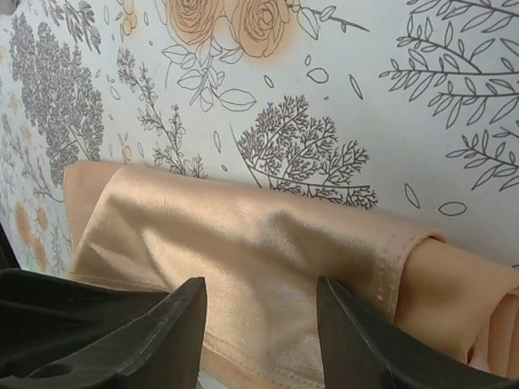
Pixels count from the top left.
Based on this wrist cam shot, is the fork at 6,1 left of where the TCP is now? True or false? true
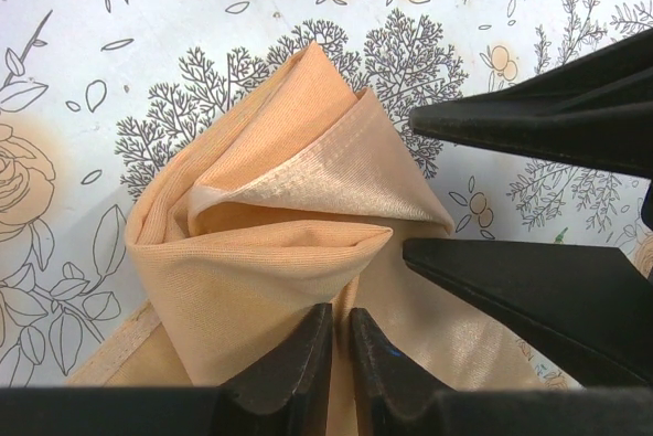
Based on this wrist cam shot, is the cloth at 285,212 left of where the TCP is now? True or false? true
